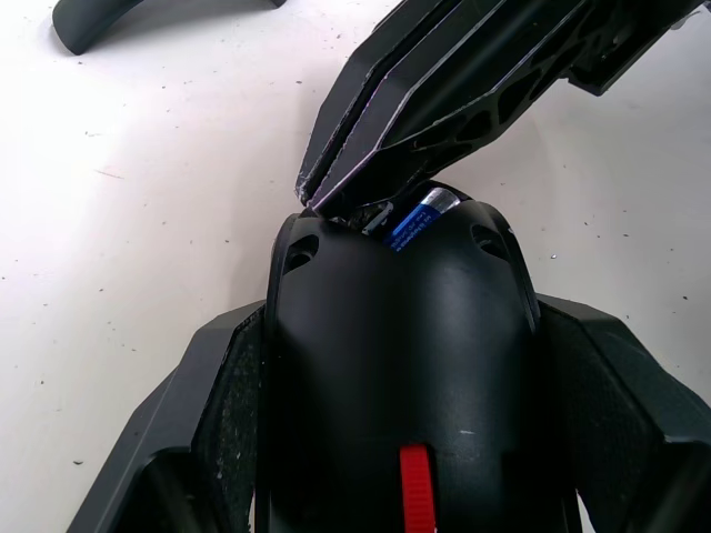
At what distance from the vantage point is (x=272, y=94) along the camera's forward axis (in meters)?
0.164

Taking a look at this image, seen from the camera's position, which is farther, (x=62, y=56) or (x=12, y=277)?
(x=62, y=56)

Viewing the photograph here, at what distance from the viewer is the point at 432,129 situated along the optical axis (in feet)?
0.283

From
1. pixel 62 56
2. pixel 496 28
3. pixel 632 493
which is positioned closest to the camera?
pixel 632 493

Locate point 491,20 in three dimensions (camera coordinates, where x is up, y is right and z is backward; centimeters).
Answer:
(4.7, 2.6, -8.2)

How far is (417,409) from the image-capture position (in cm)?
7.6

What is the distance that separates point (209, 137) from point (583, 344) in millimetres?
134

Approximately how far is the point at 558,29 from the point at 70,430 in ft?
0.438

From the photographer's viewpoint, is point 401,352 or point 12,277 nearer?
point 401,352

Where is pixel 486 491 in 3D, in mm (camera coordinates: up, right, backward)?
(-36, 21, -70)

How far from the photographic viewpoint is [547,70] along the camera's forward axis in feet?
0.292

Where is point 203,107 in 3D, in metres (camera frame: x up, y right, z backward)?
(0.061, -0.057, -0.162)

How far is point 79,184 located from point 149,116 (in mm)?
37

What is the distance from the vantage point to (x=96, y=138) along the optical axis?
15.5 cm

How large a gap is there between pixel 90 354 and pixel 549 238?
12.6 centimetres

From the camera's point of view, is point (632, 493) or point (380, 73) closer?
point (632, 493)

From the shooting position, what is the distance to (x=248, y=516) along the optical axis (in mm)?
73

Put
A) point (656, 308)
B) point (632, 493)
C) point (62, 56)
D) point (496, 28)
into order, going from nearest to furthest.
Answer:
point (632, 493) < point (496, 28) < point (656, 308) < point (62, 56)

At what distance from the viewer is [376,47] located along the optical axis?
9.2 cm

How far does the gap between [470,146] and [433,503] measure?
0.232 ft

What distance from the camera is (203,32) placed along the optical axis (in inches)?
7.64

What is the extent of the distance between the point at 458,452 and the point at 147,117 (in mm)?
156

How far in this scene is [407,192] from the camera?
101 millimetres
